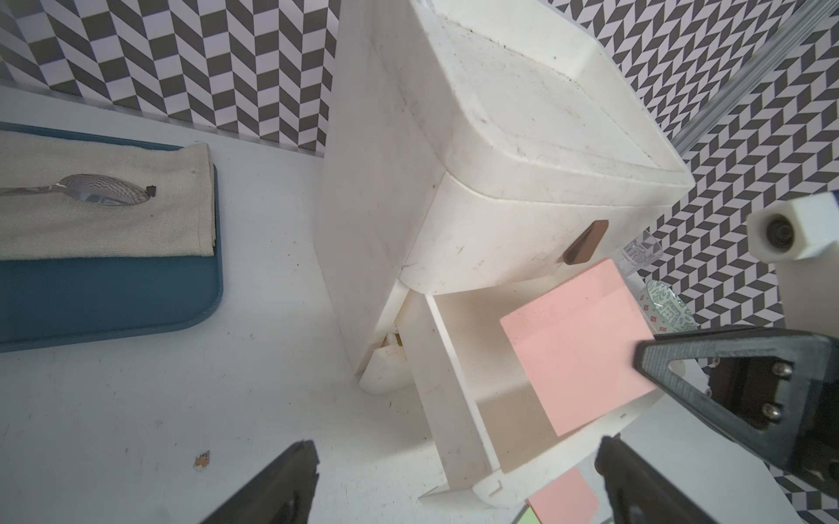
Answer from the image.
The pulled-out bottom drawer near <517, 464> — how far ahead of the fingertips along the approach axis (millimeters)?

Looking down the gripper's axis, the fingertips are behind the pulled-out bottom drawer near <517, 464> by 47 millimeters.

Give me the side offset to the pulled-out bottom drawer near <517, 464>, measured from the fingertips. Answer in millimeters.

The left-right offset of the pulled-out bottom drawer near <517, 464> with respect to the end effector is 42 millimeters right.

